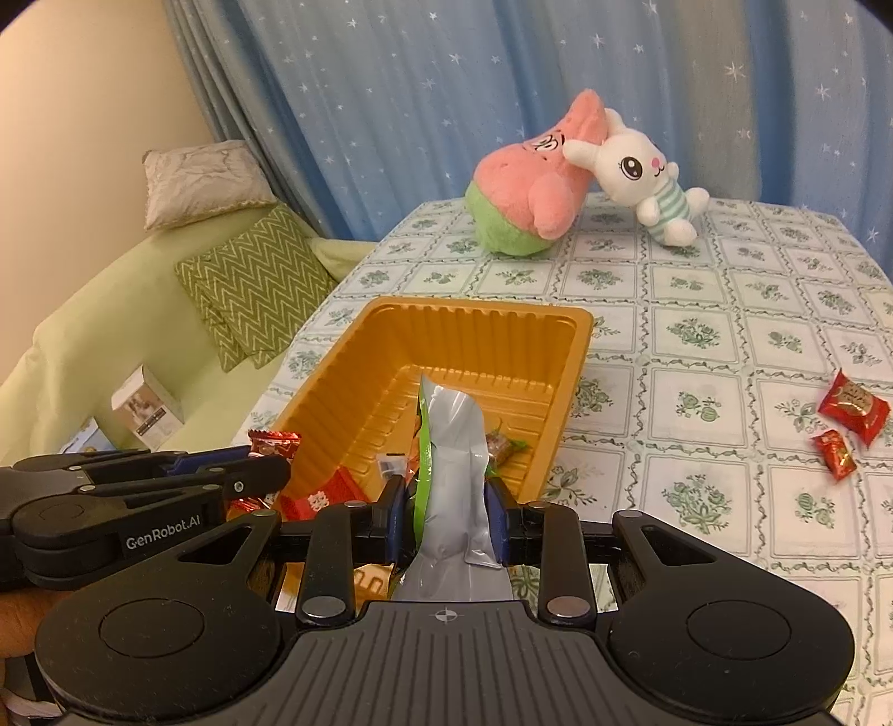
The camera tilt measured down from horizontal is 40°.
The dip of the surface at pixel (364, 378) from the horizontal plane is 75°.
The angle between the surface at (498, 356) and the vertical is 16°.
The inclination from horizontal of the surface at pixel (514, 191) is 45°.
